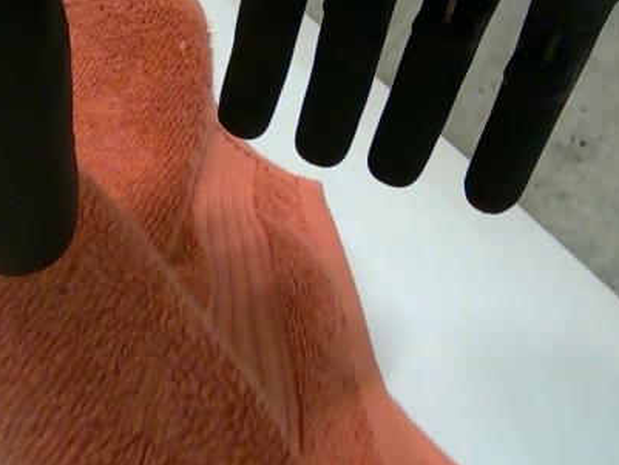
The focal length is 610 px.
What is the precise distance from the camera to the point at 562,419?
11.55 inches

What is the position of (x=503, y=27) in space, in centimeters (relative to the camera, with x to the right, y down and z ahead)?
(17.8, -18.9, 57.5)

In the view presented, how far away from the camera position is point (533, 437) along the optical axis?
0.874ft

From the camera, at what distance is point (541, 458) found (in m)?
0.258

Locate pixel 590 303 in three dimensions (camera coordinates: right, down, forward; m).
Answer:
(0.213, 0.054, 0.472)

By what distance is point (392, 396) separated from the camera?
23.2 cm

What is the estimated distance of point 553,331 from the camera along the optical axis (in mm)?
377

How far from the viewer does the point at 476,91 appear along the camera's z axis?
595mm

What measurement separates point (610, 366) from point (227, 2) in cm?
41.5

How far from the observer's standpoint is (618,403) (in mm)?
348

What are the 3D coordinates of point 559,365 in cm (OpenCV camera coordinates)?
(13.8, 7.4, 34.1)

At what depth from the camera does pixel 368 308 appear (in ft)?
0.892

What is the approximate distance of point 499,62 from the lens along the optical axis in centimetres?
58.1

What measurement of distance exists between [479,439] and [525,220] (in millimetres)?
356
